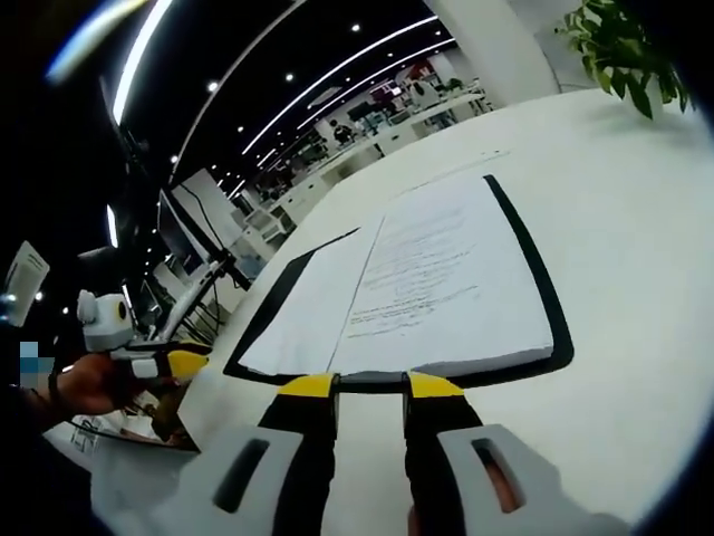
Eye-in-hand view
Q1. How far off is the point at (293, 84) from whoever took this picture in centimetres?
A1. 362.7 centimeters

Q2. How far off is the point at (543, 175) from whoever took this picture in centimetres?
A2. 24.0 centimeters

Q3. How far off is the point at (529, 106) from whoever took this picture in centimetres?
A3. 53.5 centimeters

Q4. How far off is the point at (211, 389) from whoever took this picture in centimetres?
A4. 33.2 centimeters

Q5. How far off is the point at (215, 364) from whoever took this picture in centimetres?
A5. 39.9 centimeters

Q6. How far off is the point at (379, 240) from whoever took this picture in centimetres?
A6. 34.6 centimeters

